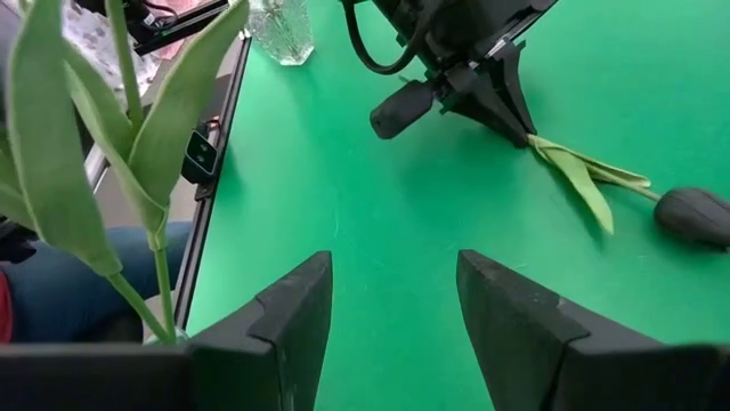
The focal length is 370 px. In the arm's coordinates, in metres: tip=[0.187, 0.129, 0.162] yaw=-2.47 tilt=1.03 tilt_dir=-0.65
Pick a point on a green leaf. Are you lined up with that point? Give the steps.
Green leaf: at (41, 163)
Where the gripper would land if lowered straight down: (480, 376)
Gap right in the picture ≈ -0.084 m
Gap up in the picture ≈ 0.018 m
Picture right, in the arm's axes = (cos(yaw), sin(yaw)) = (cos(-2.47), sin(-2.47)) = (-0.783, -0.622)
Picture up, in the arm's axes = (-sin(yaw), cos(yaw)) = (0.622, -0.783)
Move = gap right · picture right + gap up · picture up = -0.084 · (-0.783, -0.622) + 0.018 · (0.622, -0.783) = (0.077, 0.038) m
Target = tip + move = (0.187, 0.129) + (0.077, 0.038) = (0.264, 0.167) m
Length of the move = √(0.077² + 0.038²) = 0.086 m
Lined up (within 0.02 m)? 0.086 ≥ 0.02, so no
